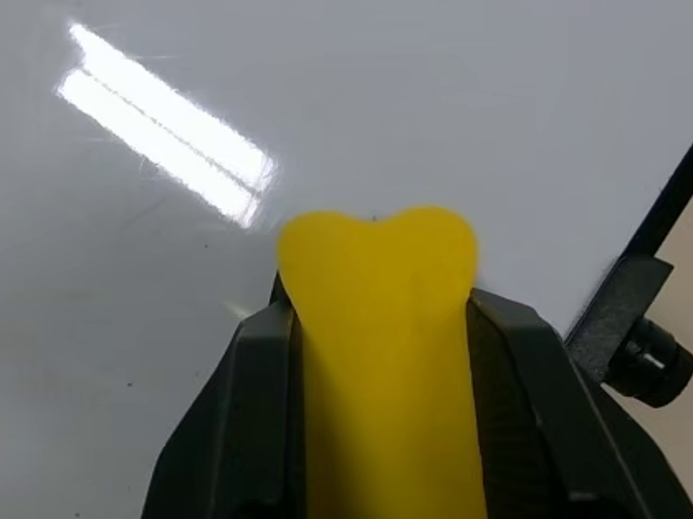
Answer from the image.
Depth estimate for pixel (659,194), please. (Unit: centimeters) 11.3 centimeters
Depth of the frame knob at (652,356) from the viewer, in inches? 4.4 inches
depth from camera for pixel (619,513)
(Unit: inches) 2.4 inches
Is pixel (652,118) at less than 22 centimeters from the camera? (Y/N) Y
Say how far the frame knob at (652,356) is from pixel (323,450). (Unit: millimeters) 60 millimeters
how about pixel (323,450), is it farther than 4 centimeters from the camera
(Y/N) Y
